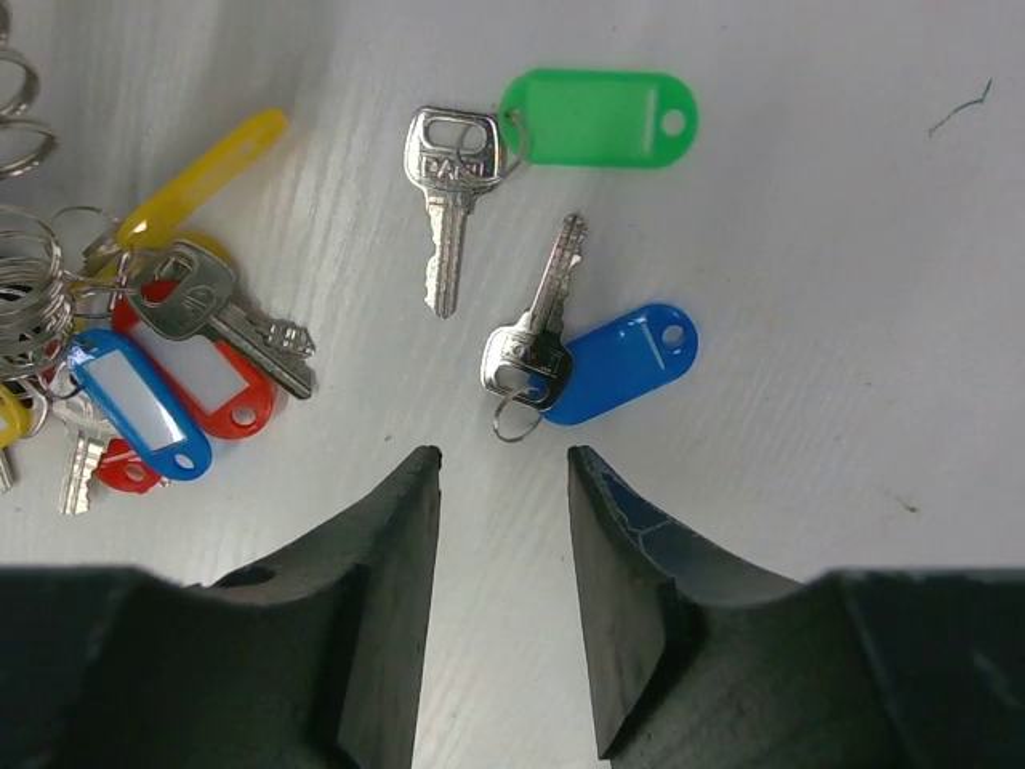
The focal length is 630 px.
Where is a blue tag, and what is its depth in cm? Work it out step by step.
Location: (643, 351)
Opposite edges: (568, 386), (693, 326)
Apparent size = √((693 − 568)² + (386 − 326)²) = 139 px
Actual size ≈ 3.8 cm
Depth = focal length × actual size / apparent size = 630 × 3.8 / 139 = 17.2 cm
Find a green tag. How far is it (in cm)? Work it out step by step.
Location: (582, 116)
Opposite edges: (500, 114), (697, 122)
Apparent size = √((697 − 500)² + (122 − 114)²) = 197 px
Actual size ≈ 4.8 cm
Depth = focal length × actual size / apparent size = 630 × 4.8 / 197 = 15.4 cm
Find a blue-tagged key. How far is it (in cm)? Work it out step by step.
Location: (112, 369)
Opposite edges: (82, 332), (197, 476)
Apparent size = √((197 − 82)² + (476 − 332)²) = 184 px
Actual size ≈ 4.8 cm
Depth = focal length × actual size / apparent size = 630 × 4.8 / 184 = 16.4 cm
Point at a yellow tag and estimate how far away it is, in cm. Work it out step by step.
Location: (154, 220)
Opposite edges: (126, 248), (282, 114)
Apparent size = √((282 − 126)² + (248 − 114)²) = 206 px
Actual size ≈ 5.1 cm
Depth = focal length × actual size / apparent size = 630 × 5.1 / 206 = 15.6 cm
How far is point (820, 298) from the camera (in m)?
0.168
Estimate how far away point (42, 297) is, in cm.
15.0
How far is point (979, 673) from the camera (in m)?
0.030
